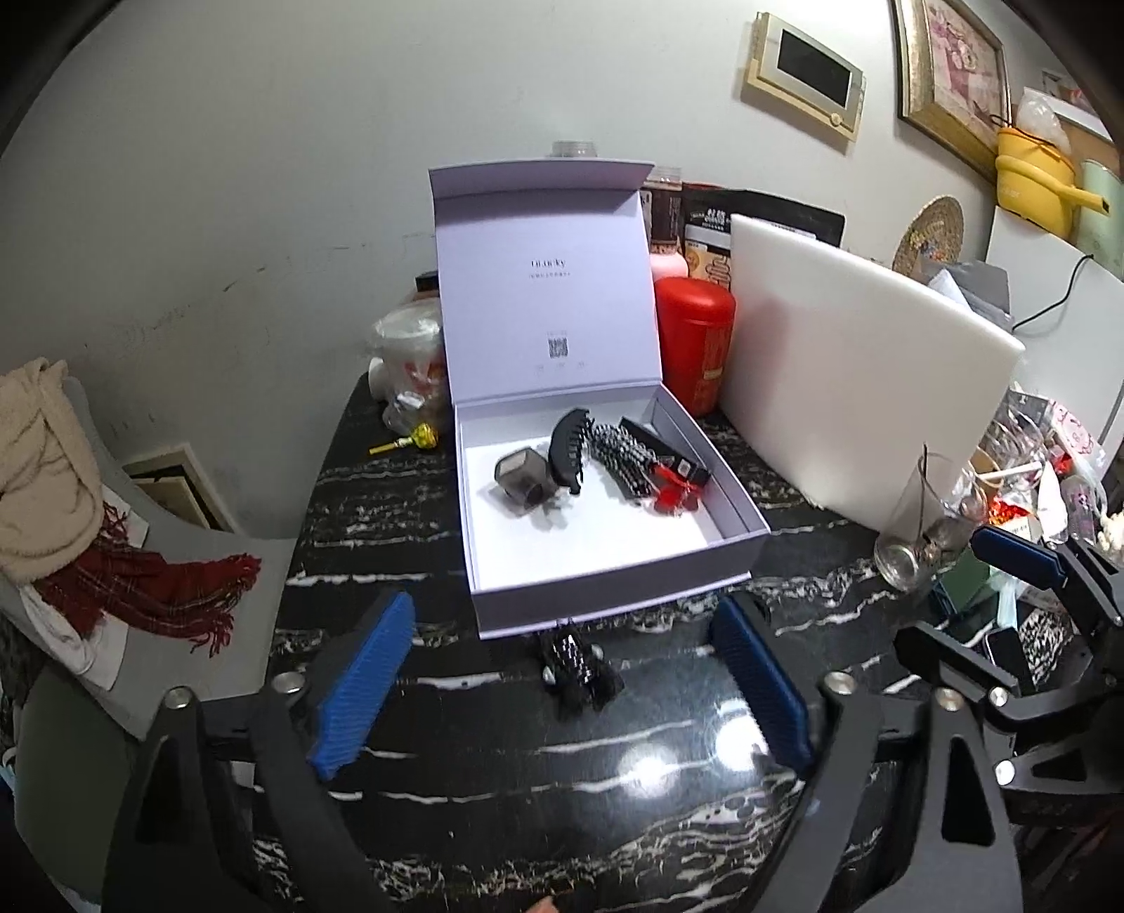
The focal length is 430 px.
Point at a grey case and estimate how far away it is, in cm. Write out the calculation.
Position in the image: (522, 482)
Endpoints: (511, 452), (538, 505)
Size in pixels = √((538 - 511)² + (505 - 452)²) = 59 px
True size ≈ 5.4 cm
Distance from the camera = focal length × true size / size in pixels = 430 × 5.4 / 59 = 39.4 cm
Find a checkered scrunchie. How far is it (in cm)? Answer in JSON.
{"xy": [621, 460], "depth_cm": 40.8}
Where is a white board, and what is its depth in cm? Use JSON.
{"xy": [864, 393], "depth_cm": 31.4}
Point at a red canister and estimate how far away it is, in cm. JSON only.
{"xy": [692, 344], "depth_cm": 43.5}
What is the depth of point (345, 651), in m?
0.080
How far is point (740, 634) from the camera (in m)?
0.093
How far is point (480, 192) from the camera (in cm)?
37.3
